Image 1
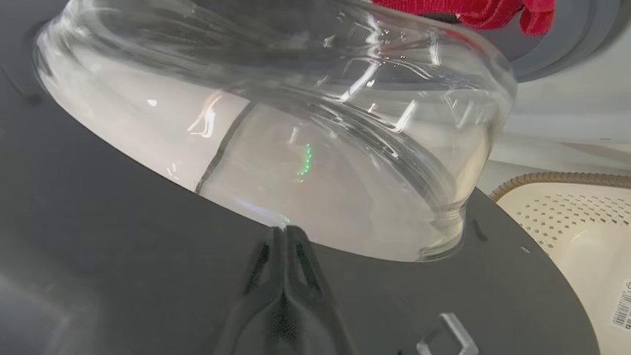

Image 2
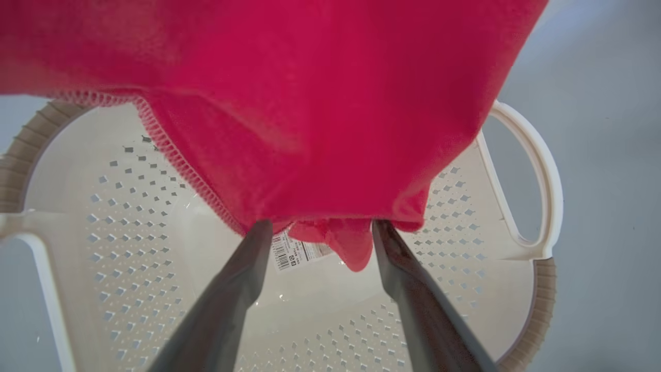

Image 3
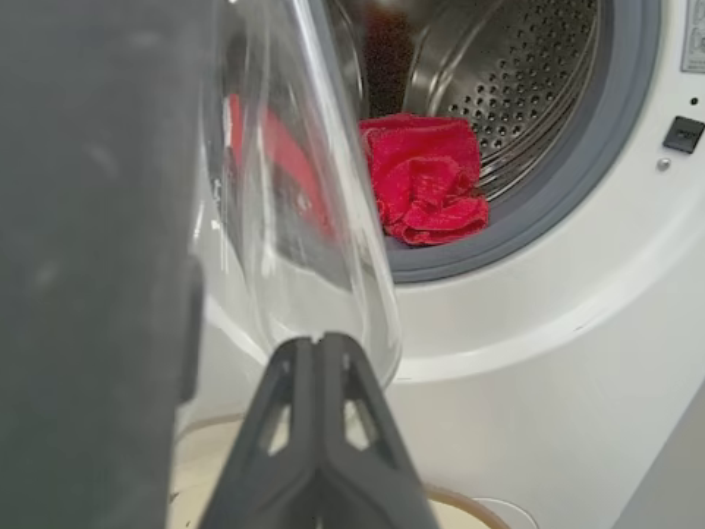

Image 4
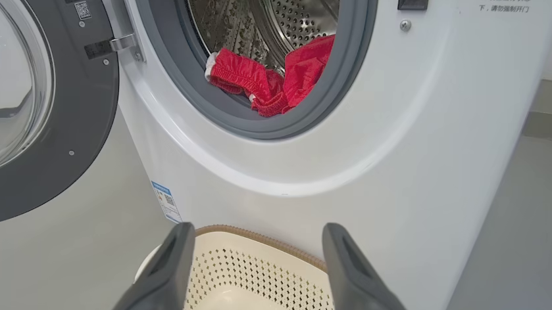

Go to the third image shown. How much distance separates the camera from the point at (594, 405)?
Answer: About 533 millimeters.
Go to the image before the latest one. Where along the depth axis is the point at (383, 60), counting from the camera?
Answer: Approximately 719 millimeters.
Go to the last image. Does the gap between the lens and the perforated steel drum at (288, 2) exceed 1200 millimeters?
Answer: no
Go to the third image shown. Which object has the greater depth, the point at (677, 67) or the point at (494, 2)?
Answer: Looks like the point at (494, 2).
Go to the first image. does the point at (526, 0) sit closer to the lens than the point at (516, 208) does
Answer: yes
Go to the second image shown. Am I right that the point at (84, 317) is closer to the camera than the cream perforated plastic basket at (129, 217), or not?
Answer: yes
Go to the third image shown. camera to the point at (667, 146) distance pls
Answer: Roughly 450 millimeters.
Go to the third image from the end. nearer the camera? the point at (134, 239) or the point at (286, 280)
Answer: The point at (134, 239), it seems.
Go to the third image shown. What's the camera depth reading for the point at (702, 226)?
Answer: Its depth is about 460 millimeters.
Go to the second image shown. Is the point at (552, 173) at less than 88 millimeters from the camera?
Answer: no
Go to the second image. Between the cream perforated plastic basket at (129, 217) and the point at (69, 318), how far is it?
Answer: Estimated: 77 millimeters.
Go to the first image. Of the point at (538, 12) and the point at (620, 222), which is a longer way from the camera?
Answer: the point at (620, 222)
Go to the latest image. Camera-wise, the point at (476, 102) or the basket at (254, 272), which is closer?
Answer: The nearer one is the point at (476, 102).
